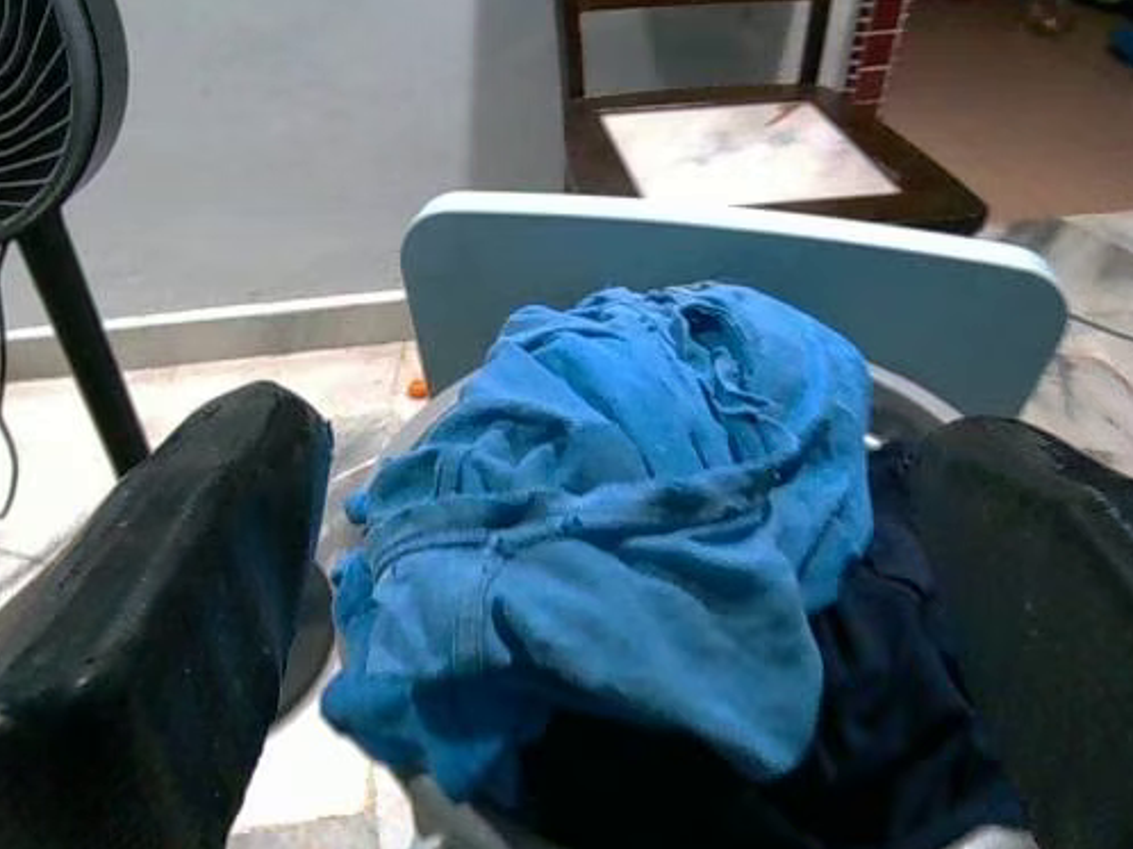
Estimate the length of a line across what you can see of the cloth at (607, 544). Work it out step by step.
True span: about 19.2 cm
Edges: (356, 513), (839, 573)
Span in the image = sqrt((839 - 356)^2 + (573 - 513)^2) = 487 px
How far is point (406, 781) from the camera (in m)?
0.327
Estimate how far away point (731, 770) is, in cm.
34.1
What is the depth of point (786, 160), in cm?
104.9
